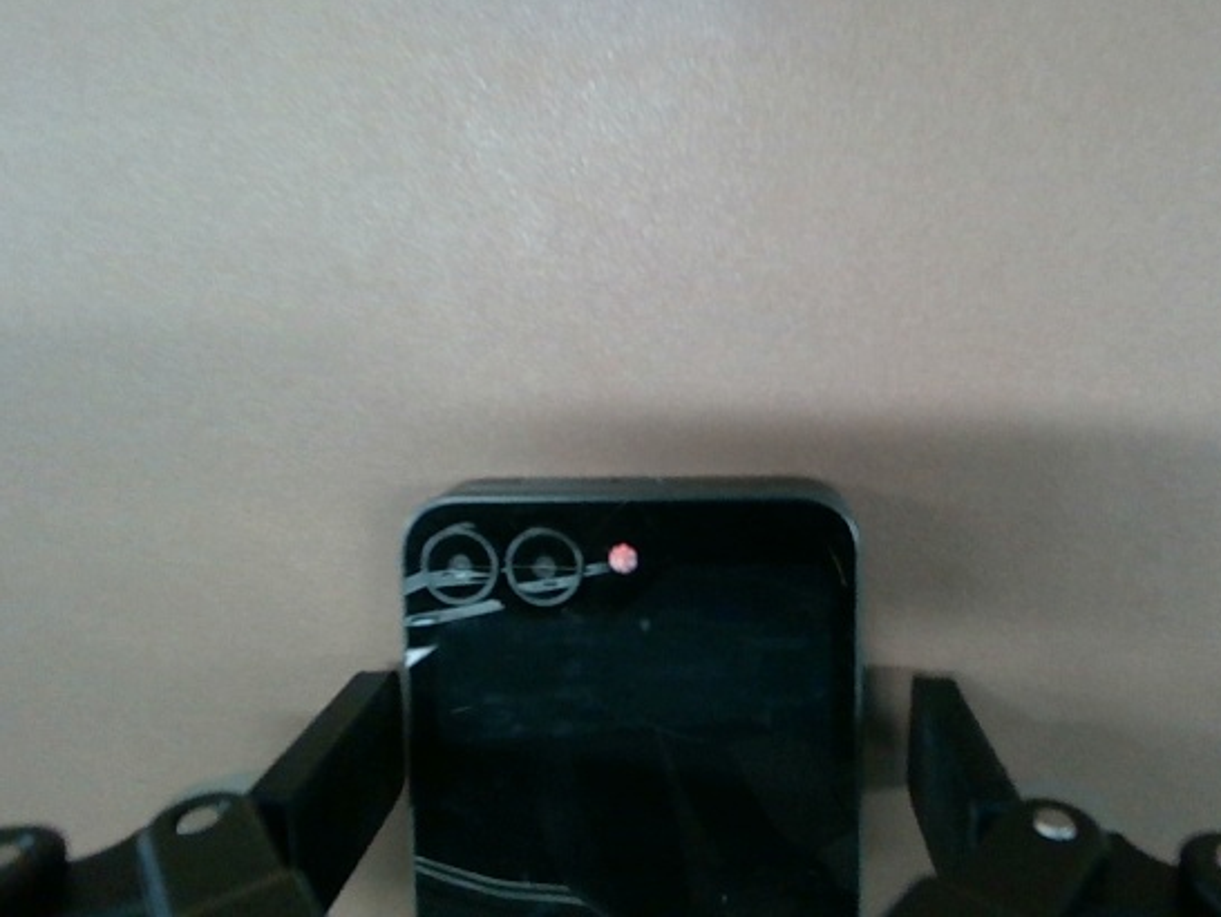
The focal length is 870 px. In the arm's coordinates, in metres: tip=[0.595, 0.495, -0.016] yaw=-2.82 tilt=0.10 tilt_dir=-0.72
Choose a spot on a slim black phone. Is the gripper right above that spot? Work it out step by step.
Slim black phone: pixel (633, 669)
Spot straight below the gripper: (664, 698)
Offset right in the picture ≈ -0.002 m
Offset up in the picture ≈ 0.016 m
Picture right, in the arm's axes = (cos(yaw), sin(yaw)) = (cos(-2.82), sin(-2.82)) = (-0.949, -0.316)
Picture up, in the arm's axes = (-sin(yaw), cos(yaw)) = (0.316, -0.949)
Move = offset right · picture right + offset up · picture up = -0.002 · (-0.949, -0.316) + 0.016 · (0.316, -0.949) = (0.007, -0.015) m
Target = tip + move = (0.595, 0.495) + (0.007, -0.015) = (0.602, 0.480) m
Length of the move = √(0.007² + (-0.015)²) = 0.017 m
Lined up (within 0.02 m)? 0.017 < 0.02, so yes
